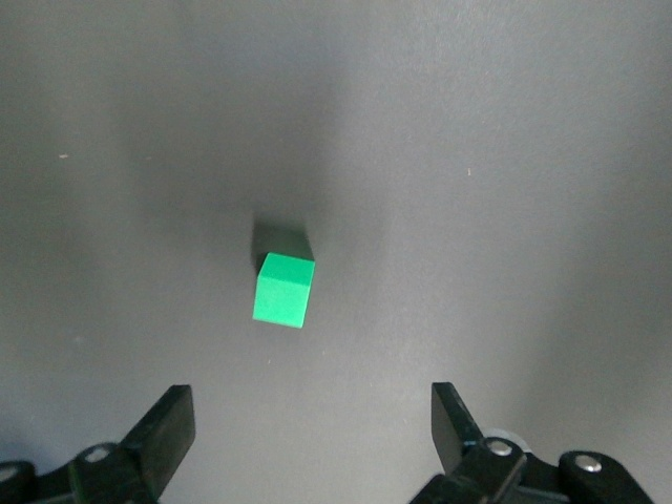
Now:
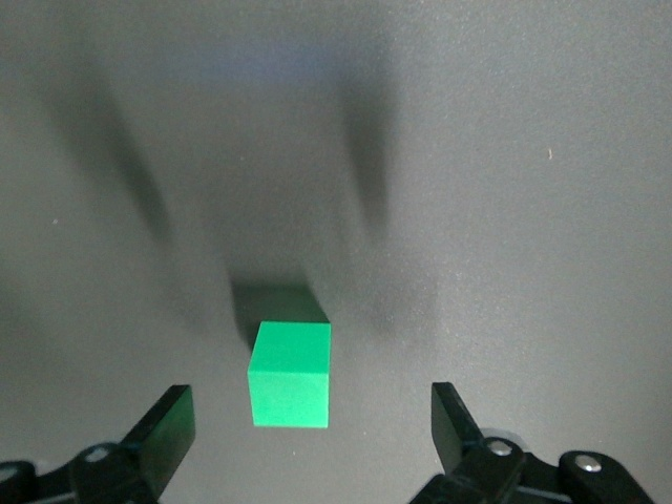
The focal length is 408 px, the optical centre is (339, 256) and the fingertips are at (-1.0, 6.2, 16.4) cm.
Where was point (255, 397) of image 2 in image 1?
[260, 295]
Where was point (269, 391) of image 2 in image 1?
[269, 292]
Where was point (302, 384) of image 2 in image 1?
[291, 291]
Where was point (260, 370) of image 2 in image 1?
[267, 276]
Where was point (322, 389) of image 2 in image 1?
[304, 296]
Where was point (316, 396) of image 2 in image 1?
[299, 301]
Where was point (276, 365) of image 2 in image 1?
[277, 276]
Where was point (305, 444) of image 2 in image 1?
[279, 353]
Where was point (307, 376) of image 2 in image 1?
[295, 286]
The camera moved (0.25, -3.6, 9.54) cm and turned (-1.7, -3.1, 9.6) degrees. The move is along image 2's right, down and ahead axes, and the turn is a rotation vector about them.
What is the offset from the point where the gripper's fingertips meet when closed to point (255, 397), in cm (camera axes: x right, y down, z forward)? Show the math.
In image 1: (260, 295)
Lens distortion: small
With the camera's turn undone = (260, 295) rotated by (1.7, 3.1, -9.6) degrees = (289, 293)
Shift in y = 293 - 397 = -104 px
Pixels from centre = 293 - 256 = 37 px
Depth = (focal length · move down - pixels from centre · move ahead) / shift = (408 · (-3.6) - 37 · 9.54) / (-104) = (-1468.8 - 352.98) / (-104) = -1821.78 / (-104) = 17.5 cm
Right of the camera = (x - centre x) · depth / focal length = (255 - 339) · 17.5 / 408 = -3.6 cm
Down from the camera = (y - centre y) · depth / focal length = (397 - 256) · 17.5 / 408 = 6.0 cm
Offset = (right, down, depth) - fingertips = (-3.6, 6.0, 17.5) - (-1.0, 6.2, 16.4) = (-2.6, -0.2, 1.1) cm
Would the fingertips close on that exact spot? maybe
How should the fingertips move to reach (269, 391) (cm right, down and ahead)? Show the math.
In image 1: (269, 292)
Lens distortion: small
With the camera's turn undone = (269, 292) rotated by (1.7, 3.1, -9.6) degrees = (297, 289)
Shift in y = 289 - 391 = -102 px
Pixels from centre = 289 - 256 = 33 px
Depth = (focal length · move down - pixels from centre · move ahead) / shift = (408 · (-3.6) - 33 · 9.54) / (-102) = (-1468.8 - 314.82) / (-102) = -1783.62 / (-102) = 17.5 cm
Right of the camera = (x - centre x) · depth / focal length = (269 - 339) · 17.5 / 408 = -3.0 cm
Down from the camera = (y - centre y) · depth / focal length = (391 - 256) · 17.5 / 408 = 5.8 cm
Offset = (right, down, depth) - fingertips = (-3.0, 5.8, 17.5) - (-1.0, 6.2, 16.4) = (-2.0, -0.4, 1.1) cm
Would the fingertips close on that exact spot? maybe
